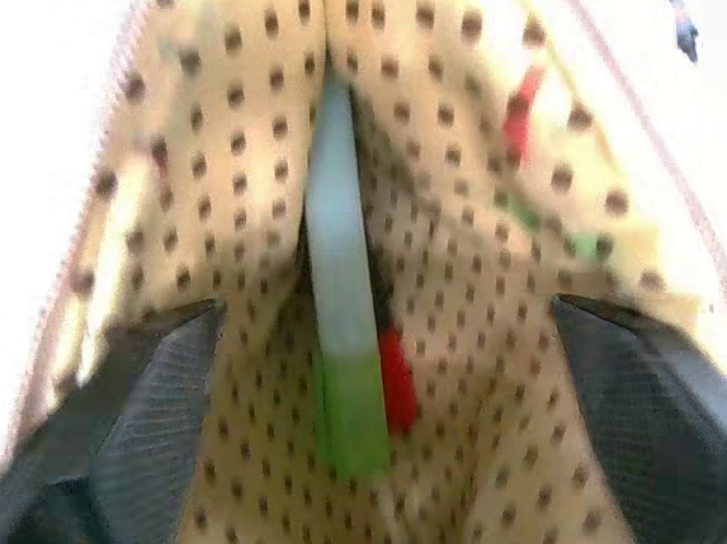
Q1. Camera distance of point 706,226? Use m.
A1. Approximately 0.080 metres.

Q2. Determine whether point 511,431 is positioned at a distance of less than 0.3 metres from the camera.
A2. Yes.

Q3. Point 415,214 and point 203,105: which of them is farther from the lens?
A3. Point 415,214.

